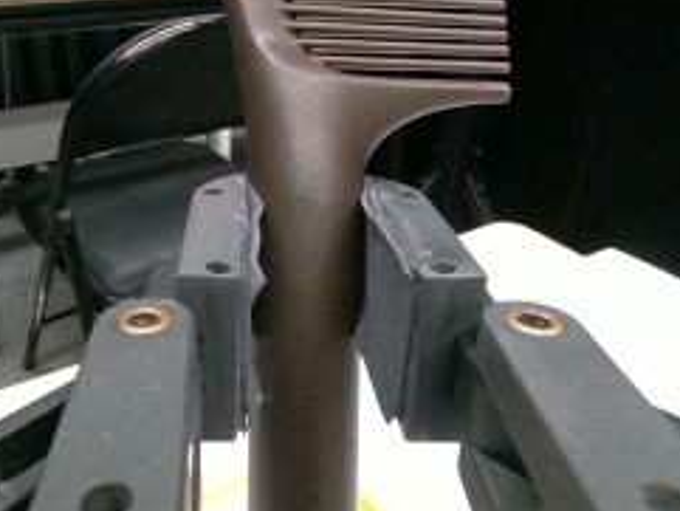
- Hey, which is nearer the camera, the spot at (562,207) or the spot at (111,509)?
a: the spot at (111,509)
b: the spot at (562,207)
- a
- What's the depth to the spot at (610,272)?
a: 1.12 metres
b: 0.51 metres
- b
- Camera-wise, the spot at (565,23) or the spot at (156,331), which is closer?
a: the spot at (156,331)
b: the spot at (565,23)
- a
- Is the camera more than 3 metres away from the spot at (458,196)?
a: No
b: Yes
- a
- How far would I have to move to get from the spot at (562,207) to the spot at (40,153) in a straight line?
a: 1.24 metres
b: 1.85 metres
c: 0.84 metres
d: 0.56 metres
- a
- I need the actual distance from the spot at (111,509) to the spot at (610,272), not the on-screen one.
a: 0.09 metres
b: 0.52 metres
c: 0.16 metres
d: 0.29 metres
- b
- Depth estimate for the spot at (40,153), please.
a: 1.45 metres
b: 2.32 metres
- a
